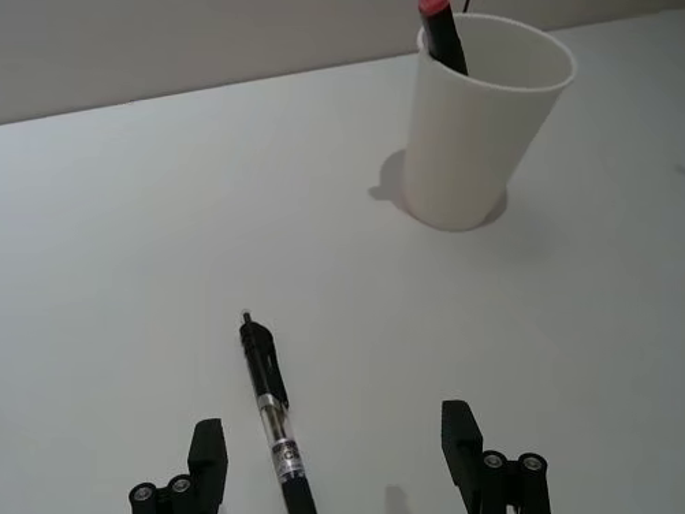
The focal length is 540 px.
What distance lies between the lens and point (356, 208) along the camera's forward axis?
14.72 inches

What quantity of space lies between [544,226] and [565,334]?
0.286 ft

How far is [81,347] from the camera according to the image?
10.60 inches

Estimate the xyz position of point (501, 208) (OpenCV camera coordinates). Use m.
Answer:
(0.112, -0.035, 0.390)

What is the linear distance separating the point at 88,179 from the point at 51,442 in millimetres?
176

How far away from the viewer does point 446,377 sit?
0.300m

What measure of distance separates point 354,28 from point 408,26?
0.196ft

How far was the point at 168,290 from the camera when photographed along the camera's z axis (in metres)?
0.300

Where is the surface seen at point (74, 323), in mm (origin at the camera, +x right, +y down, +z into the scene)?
(-142, 35, 277)

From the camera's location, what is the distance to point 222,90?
0.445m

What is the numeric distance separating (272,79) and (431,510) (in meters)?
0.361

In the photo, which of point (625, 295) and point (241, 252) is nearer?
point (241, 252)

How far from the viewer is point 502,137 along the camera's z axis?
303mm

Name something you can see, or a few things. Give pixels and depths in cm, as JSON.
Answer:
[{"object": "black click pen", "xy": [271, 394], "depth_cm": 27.0}]

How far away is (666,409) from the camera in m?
0.313

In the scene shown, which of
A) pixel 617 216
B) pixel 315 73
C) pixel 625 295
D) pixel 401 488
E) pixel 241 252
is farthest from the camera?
pixel 315 73

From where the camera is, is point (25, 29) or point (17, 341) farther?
point (25, 29)

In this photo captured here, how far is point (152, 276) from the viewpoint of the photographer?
303mm
